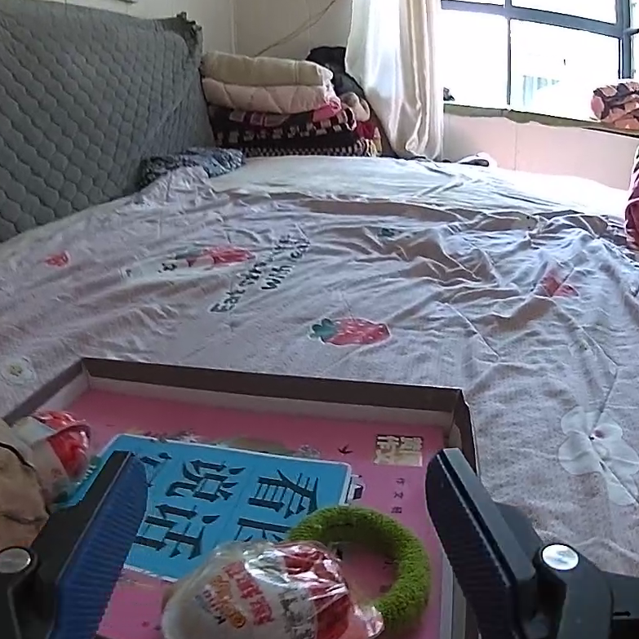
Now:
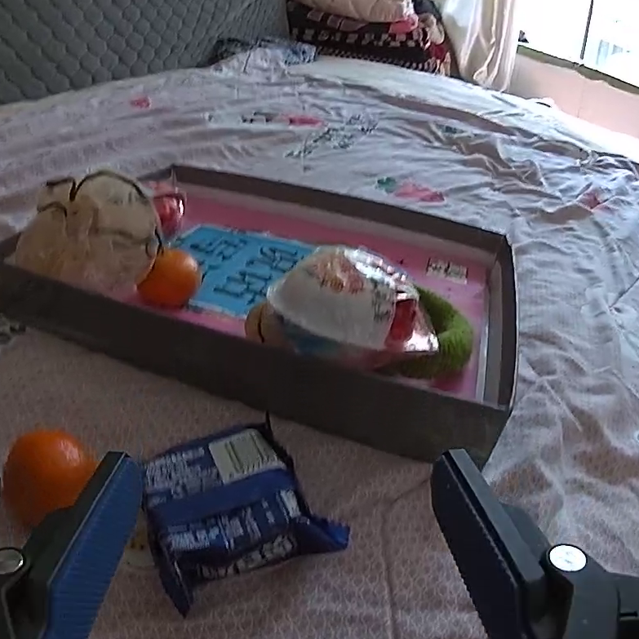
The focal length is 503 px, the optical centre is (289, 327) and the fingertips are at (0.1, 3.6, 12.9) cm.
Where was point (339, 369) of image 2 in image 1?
out of view
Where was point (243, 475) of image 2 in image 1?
out of view
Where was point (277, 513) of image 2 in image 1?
out of view
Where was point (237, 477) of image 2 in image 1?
out of view
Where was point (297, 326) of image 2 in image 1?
out of view
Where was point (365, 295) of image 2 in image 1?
[274, 623]
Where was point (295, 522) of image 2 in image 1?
out of view
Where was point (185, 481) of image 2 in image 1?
out of view
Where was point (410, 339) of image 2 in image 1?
[344, 635]
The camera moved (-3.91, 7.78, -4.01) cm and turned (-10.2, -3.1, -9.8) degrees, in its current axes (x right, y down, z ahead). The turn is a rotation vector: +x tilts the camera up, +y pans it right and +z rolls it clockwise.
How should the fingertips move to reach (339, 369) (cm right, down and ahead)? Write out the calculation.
Match in image 1: out of view, so can't triangulate
Estimated depth ≈ 20.1 cm
Right of the camera = (x − centre x) × depth / focal length = (339 − 289) × 20.1 / 503 = 2.0 cm
Down from the camera = (y − centre y) × depth / focal length = (369 − 327) × 20.1 / 503 = 1.7 cm
Offset = (right, down, depth) − fingertips = (2.0, 1.7, 20.1) − (0.1, 3.6, 12.9) = (1.9, -1.9, 7.2) cm
Would the fingertips close on that exact spot? no
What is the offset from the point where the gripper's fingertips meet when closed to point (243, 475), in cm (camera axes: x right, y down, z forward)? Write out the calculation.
Match in image 1: out of view, so can't triangulate
Estimated depth ≈ 17.0 cm
Right of the camera ≈ -1.6 cm
Down from the camera ≈ 5.2 cm
Offset = (right, down, depth) − fingertips = (-1.6, 5.2, 17.0) − (0.1, 3.6, 12.9) = (-1.7, 1.6, 4.1) cm
Would the fingertips close on that exact spot? no
